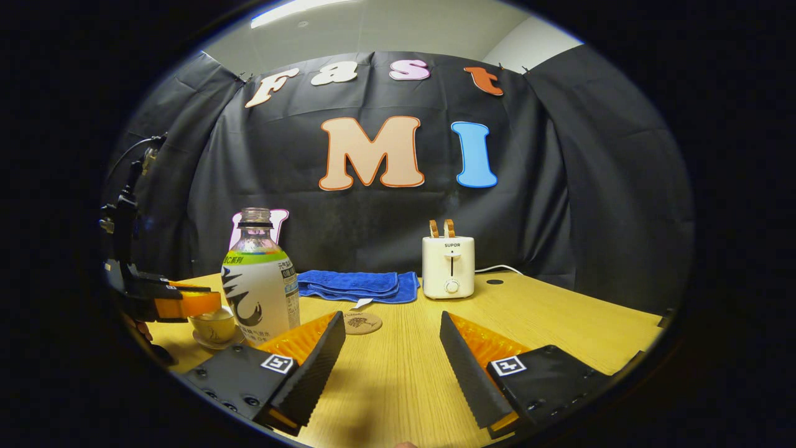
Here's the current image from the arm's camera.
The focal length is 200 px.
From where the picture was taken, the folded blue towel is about 530 mm away.
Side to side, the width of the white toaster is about 126 mm.
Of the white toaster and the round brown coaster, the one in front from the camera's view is the round brown coaster.
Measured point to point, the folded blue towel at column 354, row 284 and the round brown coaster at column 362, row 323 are 199 mm apart.
